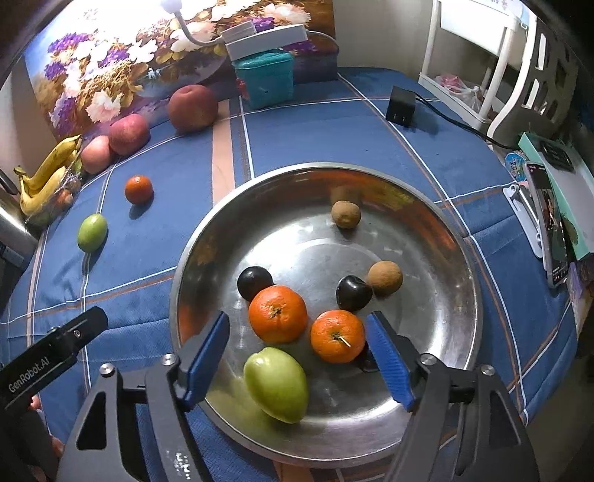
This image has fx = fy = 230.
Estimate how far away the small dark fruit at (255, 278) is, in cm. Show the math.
Actual size ≈ 2.6 cm
Opposite edges: (239, 291), (267, 270)
Apparent size = √((267 − 239)² + (291 − 270)²) = 35 px
Depth = focal length × actual size ÷ apparent size = 230 × 2.6 ÷ 35 = 17.1 cm
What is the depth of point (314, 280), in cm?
17.8
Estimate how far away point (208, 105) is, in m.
0.252
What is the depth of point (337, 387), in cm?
14.2
